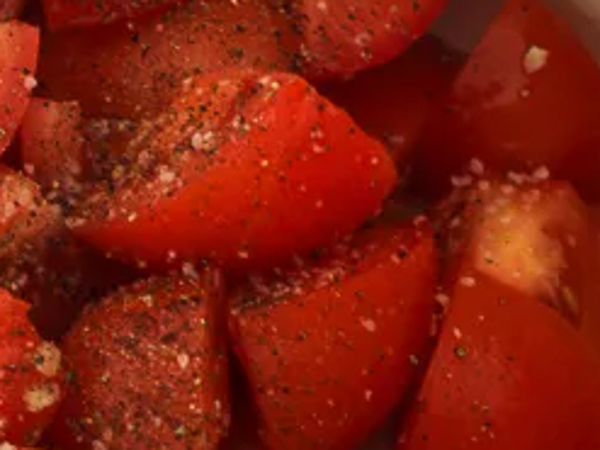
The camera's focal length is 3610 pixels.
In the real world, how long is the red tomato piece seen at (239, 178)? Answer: Around 4.8 centimetres long.
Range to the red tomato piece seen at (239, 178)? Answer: Depth: 54.2 centimetres.
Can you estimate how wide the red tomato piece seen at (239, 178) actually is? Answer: The red tomato piece seen at (239, 178): about 2.9 centimetres.
